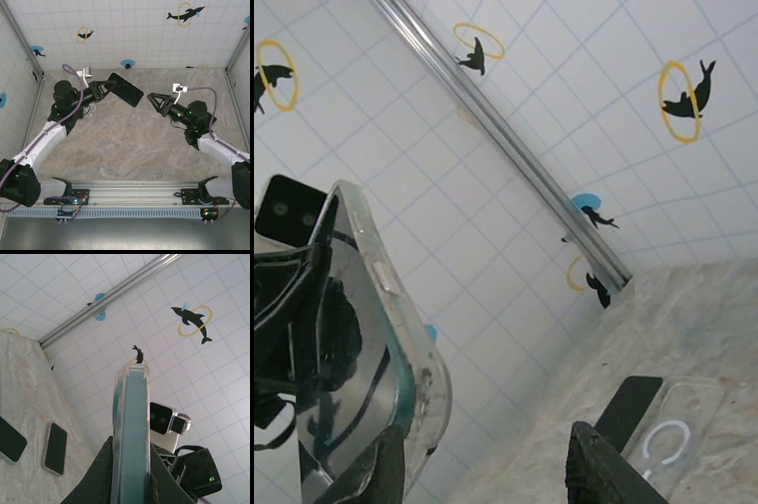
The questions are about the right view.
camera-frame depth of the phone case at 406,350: 12.0 cm
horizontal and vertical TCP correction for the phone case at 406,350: 2.1 cm left, then 0.4 cm up
